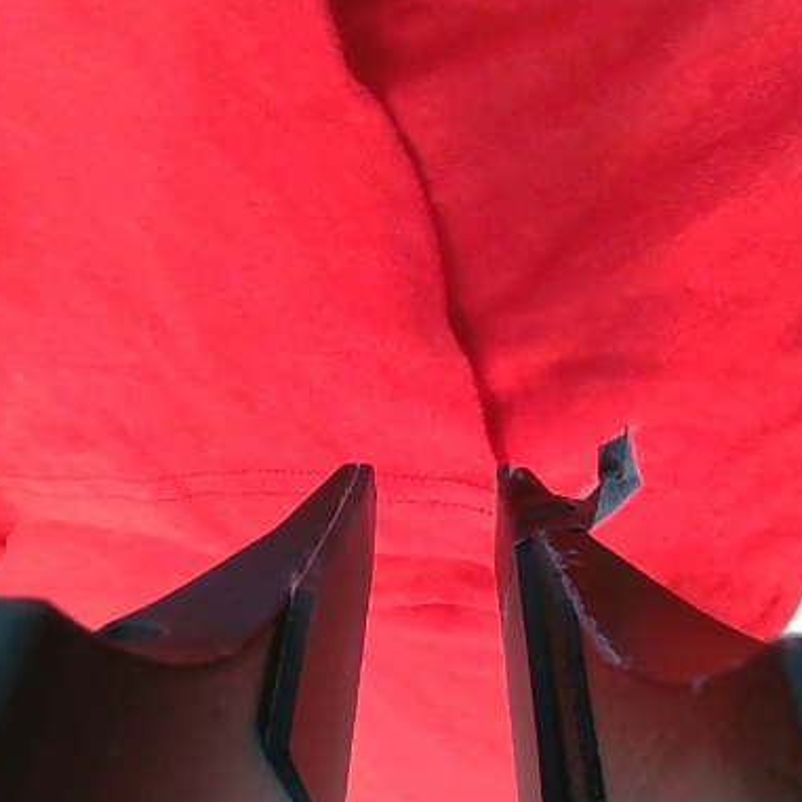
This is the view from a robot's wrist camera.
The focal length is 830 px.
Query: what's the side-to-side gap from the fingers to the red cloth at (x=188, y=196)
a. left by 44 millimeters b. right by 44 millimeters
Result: a.
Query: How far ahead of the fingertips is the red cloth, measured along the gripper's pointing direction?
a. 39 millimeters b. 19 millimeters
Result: a.
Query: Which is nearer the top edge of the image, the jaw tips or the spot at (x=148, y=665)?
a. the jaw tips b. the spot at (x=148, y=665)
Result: a.
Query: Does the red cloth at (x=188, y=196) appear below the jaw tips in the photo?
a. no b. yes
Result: a.
